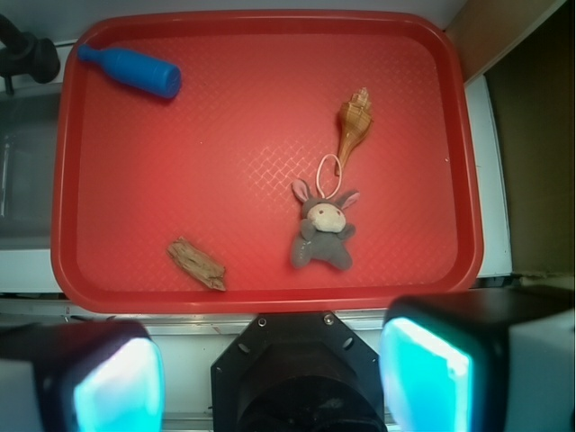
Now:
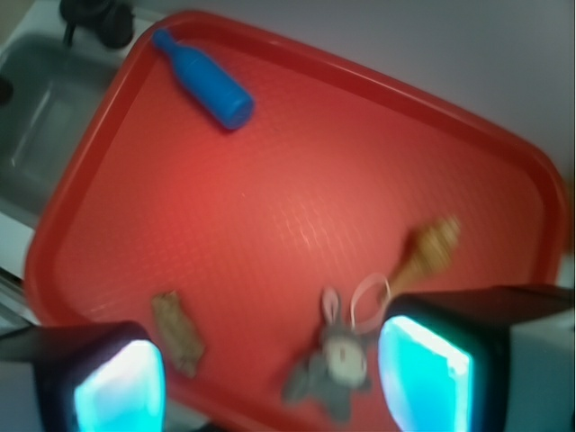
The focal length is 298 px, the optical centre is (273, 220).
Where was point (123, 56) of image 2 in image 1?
[60, 80]
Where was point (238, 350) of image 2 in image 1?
[249, 256]
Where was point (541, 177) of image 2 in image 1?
[420, 34]
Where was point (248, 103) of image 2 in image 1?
[175, 70]
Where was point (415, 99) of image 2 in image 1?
[299, 16]
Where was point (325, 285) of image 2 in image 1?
[292, 179]
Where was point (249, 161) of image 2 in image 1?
[195, 116]
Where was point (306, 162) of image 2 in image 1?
[238, 98]
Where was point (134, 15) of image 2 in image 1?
[56, 45]
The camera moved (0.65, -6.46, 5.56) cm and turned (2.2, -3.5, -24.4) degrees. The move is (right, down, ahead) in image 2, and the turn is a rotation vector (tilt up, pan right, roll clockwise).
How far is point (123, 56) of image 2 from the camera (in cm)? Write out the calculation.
In image 1: (60, 80)
Lens distortion: too large to triangulate
Depth ~ 27.6 cm
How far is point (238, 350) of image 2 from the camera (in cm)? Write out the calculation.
In image 1: (249, 256)
Lens distortion: small
Without the rotation = (249, 256) rotated by (-2.2, 3.5, 24.4) degrees = (252, 258)
Disparity in y = 258 - 350 = -92 px
Pixels from centre = 258 - 220 = 38 px
Depth = (focal length * move down - pixels from centre * move ahead) / disparity = (298 * (-6.46) - 38 * 5.56) / (-92) = (-1925.08 - 211.28) / (-92) = -2136.36 / (-92) = 23.2 cm
